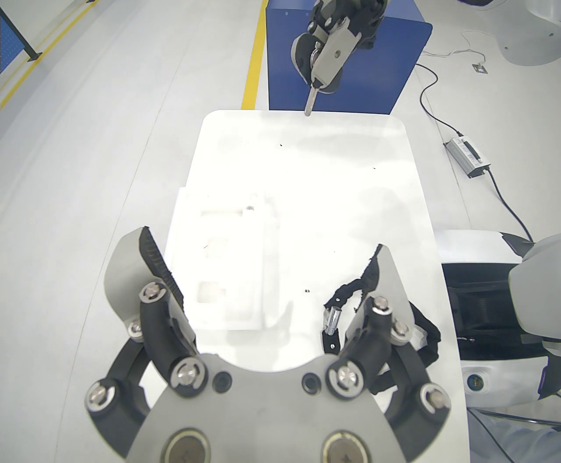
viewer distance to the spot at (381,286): 0.092 meters
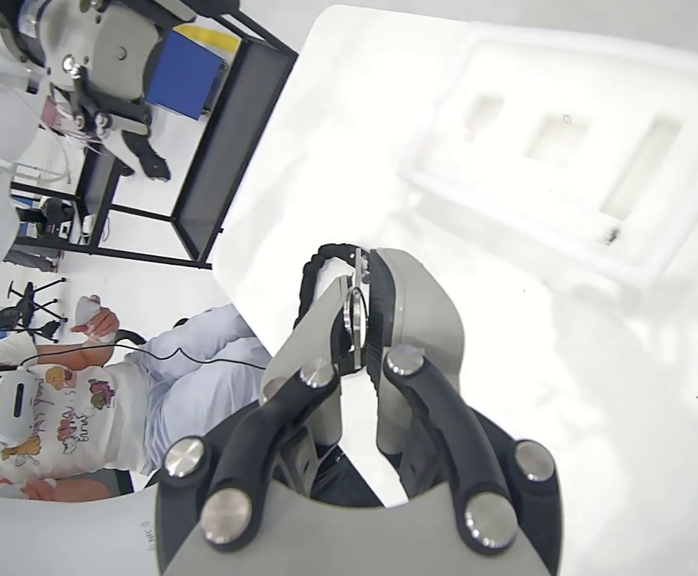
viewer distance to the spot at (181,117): 2.362 meters
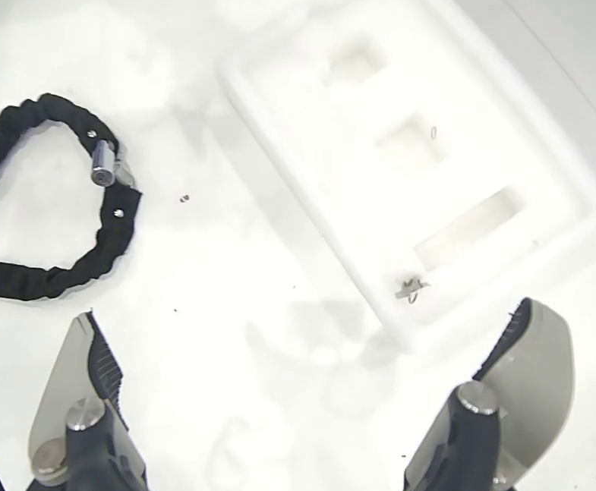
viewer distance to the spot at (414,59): 0.329 meters
